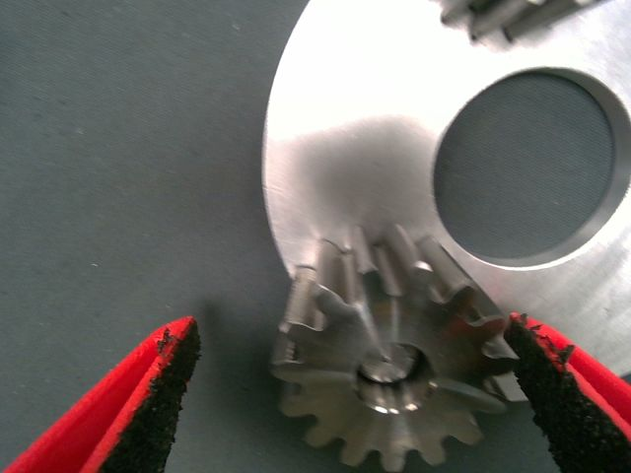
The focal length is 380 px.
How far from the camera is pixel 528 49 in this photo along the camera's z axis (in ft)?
0.29

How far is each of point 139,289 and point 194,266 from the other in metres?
0.02

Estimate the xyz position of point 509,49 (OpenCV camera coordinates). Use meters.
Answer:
(0.044, -0.043, 0.088)

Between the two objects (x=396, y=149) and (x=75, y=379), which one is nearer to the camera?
(x=396, y=149)

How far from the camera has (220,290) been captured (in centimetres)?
11.4

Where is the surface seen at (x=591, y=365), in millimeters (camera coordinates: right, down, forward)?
(54, 27, 75)

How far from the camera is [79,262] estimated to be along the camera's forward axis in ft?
0.36

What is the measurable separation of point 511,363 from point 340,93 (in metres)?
0.07

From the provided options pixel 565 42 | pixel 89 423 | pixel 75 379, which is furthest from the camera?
pixel 75 379

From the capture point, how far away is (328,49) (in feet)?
0.29

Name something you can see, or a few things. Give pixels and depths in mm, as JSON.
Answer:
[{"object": "plate", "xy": [365, 138], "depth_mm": 93}, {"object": "larger gear", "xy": [388, 360], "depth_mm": 83}]

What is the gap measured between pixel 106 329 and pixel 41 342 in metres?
0.02

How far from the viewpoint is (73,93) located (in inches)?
3.89

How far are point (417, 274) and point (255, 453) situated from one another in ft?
0.33

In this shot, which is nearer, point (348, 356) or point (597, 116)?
point (348, 356)

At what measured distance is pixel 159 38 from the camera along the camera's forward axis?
0.10m

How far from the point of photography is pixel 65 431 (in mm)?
62

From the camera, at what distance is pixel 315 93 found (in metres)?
0.09
